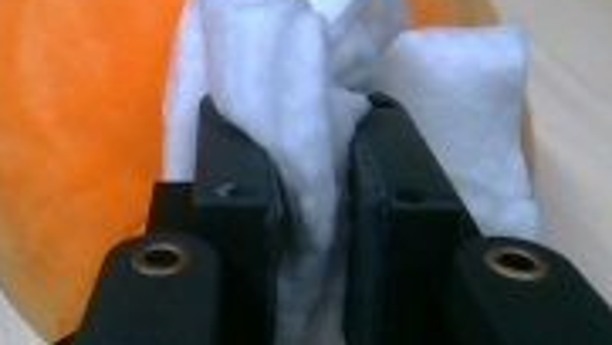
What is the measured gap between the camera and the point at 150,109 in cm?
10.0

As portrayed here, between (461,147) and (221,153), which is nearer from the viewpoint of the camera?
(221,153)

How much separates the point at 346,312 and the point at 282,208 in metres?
0.01

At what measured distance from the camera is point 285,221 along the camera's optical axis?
0.281 feet

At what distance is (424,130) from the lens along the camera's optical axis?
4.17 inches

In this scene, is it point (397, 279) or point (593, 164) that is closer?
point (397, 279)

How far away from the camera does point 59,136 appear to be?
99 mm

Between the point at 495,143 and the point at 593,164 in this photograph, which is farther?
the point at 593,164

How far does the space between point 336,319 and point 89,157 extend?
0.04 meters

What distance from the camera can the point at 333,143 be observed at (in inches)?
3.48

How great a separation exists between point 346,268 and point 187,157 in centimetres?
2.5

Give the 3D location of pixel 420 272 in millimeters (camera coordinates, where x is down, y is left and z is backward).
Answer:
(10, -11, -76)

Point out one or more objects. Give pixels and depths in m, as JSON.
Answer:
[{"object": "crumpled white wipe", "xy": [319, 45], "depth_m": 0.086}]

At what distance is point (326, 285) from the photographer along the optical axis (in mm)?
89

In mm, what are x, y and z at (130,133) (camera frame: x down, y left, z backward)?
(-5, 24, -99)

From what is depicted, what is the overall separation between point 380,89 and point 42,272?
0.06 m

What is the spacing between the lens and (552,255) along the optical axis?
72 millimetres

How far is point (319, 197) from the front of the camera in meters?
0.09
